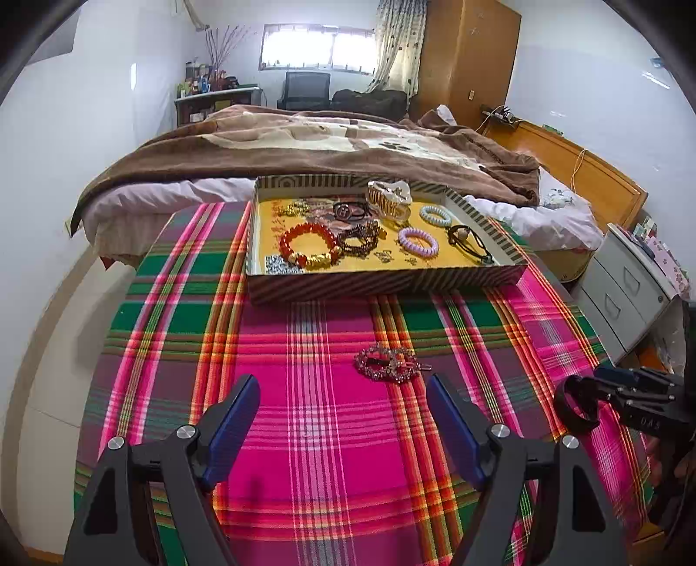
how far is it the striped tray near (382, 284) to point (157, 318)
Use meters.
About 0.209 m

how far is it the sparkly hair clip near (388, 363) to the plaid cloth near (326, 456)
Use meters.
About 0.084 m

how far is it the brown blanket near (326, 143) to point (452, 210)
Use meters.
About 0.612 m

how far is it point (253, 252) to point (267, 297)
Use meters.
About 0.078 m

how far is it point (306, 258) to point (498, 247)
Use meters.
About 0.266 m

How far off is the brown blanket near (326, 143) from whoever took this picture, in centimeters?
About 81.1 cm

